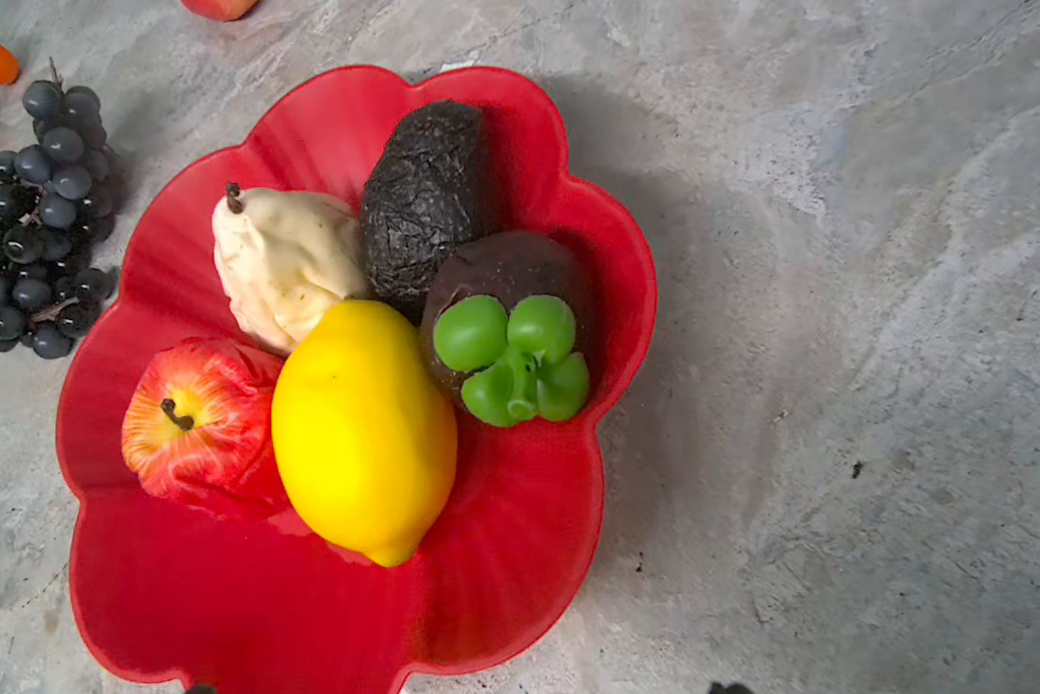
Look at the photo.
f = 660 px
I'm wondering whether the red apple at [194, 433] is less wide than 3.9 centimeters. (Y/N)
Answer: N
please estimate depth for the red apple at [194, 433]
In centimeters, please. Roughly is fine.
Answer: 24
The yellow lemon at [364, 433] from the red fruit bowl at [252, 612], distance in centimeters? Roughly is fine.
Answer: 9
Which object has the greater depth, the red fruit bowl or the yellow lemon at [364, 433]?
Answer: red fruit bowl
